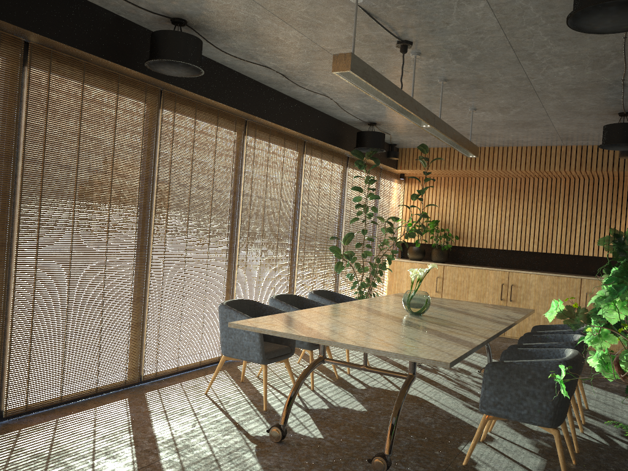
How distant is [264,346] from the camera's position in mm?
5176

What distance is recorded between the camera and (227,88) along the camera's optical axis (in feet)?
20.2

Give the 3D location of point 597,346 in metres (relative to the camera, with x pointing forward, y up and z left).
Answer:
(1.84, -0.38, -0.96)

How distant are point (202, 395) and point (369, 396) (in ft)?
5.74

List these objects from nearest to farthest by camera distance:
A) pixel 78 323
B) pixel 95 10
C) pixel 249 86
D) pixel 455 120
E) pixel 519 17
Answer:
pixel 519 17
pixel 95 10
pixel 78 323
pixel 249 86
pixel 455 120

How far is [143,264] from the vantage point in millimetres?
5555

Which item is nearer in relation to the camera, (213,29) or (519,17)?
(519,17)

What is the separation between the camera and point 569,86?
594 cm

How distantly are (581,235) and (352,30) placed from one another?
7340mm

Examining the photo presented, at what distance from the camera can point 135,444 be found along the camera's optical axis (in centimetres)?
413

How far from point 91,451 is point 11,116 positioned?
8.64ft

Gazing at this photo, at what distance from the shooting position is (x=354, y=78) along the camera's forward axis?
13.4 ft

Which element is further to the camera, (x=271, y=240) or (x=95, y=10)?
(x=271, y=240)

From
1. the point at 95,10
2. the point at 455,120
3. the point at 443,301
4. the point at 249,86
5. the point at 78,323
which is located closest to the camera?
the point at 95,10

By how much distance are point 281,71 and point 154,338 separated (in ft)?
10.7

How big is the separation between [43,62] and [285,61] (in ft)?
7.73

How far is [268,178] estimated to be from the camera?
738 cm

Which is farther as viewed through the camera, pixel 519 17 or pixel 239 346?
pixel 239 346

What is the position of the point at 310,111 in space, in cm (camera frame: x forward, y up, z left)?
(776, 177, 5)

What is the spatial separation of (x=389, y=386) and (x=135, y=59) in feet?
14.3

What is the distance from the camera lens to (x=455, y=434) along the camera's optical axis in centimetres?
485

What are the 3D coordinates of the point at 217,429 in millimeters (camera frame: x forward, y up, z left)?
(4557, -1626, 809)

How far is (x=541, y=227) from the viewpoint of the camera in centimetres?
1048
